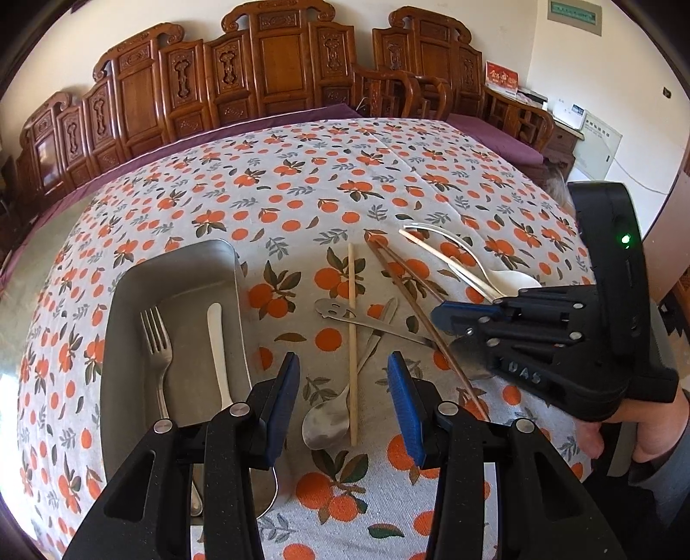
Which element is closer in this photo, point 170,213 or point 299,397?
point 299,397

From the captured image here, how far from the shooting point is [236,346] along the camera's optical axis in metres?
0.201

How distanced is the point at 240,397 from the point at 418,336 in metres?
0.150

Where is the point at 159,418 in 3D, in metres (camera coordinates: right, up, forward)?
(-0.148, -0.100, 0.156)

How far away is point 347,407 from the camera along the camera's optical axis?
0.177 m

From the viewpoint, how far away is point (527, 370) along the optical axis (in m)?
0.102

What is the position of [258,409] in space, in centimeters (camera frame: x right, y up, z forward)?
(-2.9, -4.0, 8.1)

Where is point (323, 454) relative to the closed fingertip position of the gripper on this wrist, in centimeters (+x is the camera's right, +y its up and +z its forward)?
(-1.4, -7.5, 2.5)

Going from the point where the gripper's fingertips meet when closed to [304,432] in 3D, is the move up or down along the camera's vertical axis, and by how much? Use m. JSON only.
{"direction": "down", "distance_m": 0.060}

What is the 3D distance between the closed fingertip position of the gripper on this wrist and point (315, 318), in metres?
0.095

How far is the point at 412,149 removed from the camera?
0.456 m

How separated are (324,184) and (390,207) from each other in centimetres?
10.4

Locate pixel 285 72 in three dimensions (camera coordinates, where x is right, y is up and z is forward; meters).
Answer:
(-0.266, 1.000, 0.867)

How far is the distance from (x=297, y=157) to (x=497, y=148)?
0.845 meters

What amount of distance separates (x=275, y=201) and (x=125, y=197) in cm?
36.7

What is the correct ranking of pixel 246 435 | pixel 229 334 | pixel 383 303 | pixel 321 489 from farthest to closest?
pixel 383 303
pixel 229 334
pixel 321 489
pixel 246 435

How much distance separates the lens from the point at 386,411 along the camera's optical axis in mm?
176

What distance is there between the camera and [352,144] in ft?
1.496

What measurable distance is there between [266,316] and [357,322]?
7.9 cm

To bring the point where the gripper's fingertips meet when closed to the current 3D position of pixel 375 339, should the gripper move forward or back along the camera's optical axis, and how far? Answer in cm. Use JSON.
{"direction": "forward", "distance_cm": 8.1}

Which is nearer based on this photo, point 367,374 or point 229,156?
point 367,374

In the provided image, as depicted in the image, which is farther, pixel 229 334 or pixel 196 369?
pixel 229 334

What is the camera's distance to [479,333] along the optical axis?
14.8 centimetres

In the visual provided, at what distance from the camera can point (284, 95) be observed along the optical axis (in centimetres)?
94.1

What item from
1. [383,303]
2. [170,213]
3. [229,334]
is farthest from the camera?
[170,213]

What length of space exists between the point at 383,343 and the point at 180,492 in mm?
181

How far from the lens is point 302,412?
174 mm
